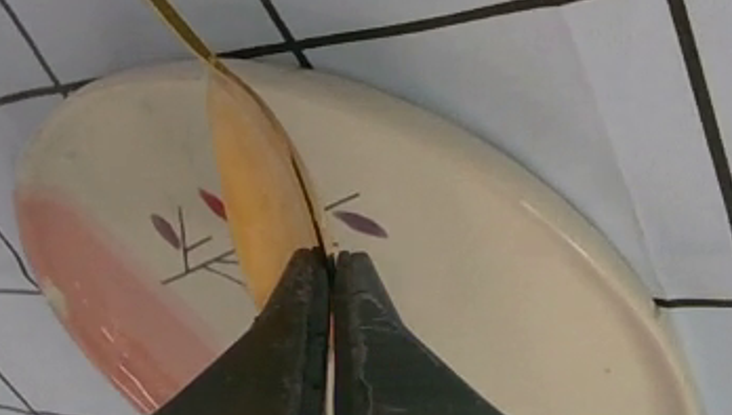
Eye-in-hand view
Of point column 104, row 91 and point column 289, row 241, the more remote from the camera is point column 104, row 91.
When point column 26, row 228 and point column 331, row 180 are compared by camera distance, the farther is point column 26, row 228.
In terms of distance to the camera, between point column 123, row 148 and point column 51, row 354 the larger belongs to point column 51, row 354.
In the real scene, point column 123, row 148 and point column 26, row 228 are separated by 60 millimeters, point to point.
